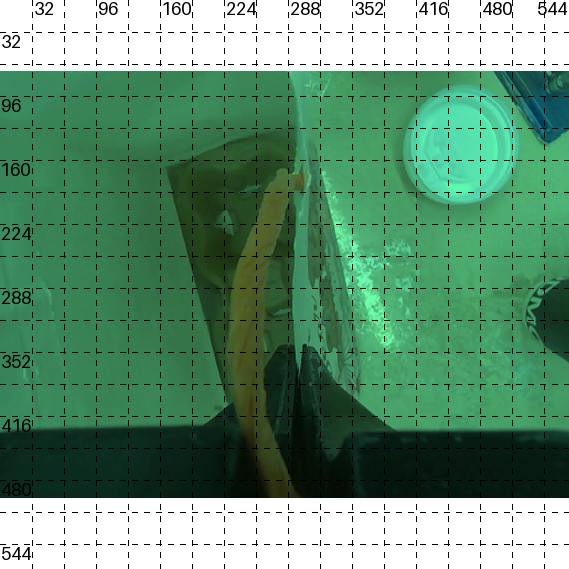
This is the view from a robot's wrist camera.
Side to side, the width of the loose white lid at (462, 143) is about 0.096m.
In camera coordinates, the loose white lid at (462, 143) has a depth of 0.360m.
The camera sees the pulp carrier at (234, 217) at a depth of 0.357m.
